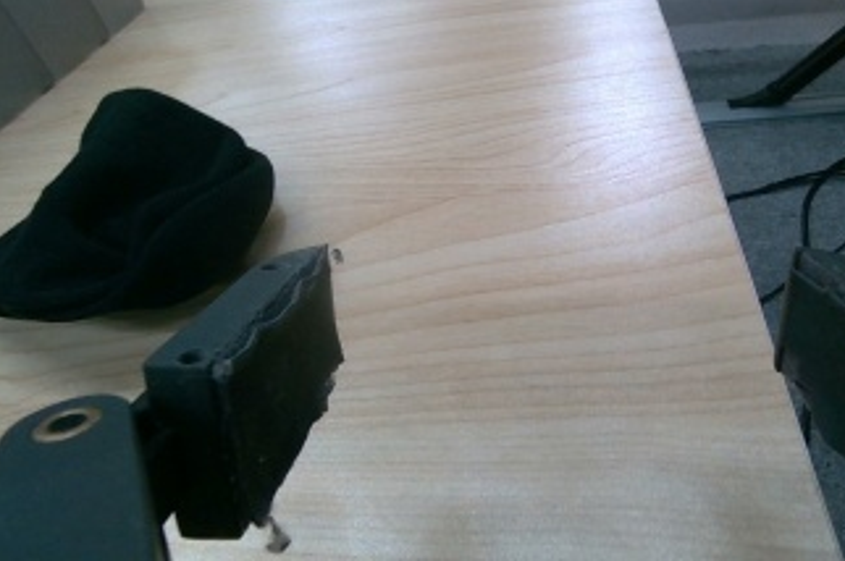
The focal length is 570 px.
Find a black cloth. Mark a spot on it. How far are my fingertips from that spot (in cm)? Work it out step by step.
Where the fingertips would meet: pixel (555, 279), depth ~ 11.2 cm
Black cloth: pixel (137, 226), depth ~ 15.5 cm
Forward = object depth - fingertip depth = 15.5 - 11.2 = 4.3 cm
Right of the fingertips ~ -11.1 cm
Down from the fingertips ~ -1.2 cm
Total distance = sqrt(forward**2 + right**2 + down**2) = sqrt(4.3**2 + (-11.1)**2 + (-1.2)**2) = 12.0 cm
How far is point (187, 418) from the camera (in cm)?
6.3
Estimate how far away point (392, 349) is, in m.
0.153
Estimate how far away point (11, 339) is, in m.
0.177
